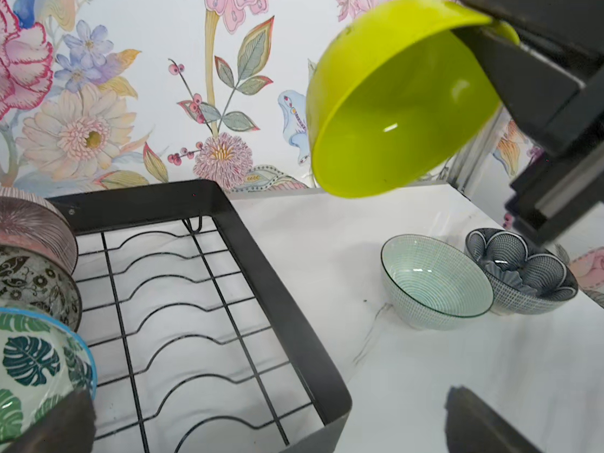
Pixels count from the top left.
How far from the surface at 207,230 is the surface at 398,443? Best guess: 27.0 cm.
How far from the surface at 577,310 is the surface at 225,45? Best guess: 54.1 cm.
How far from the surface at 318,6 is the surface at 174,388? Best guess: 45.4 cm.
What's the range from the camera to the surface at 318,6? Roughly 47.7 cm from the viewpoint.
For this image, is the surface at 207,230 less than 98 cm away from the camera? Yes
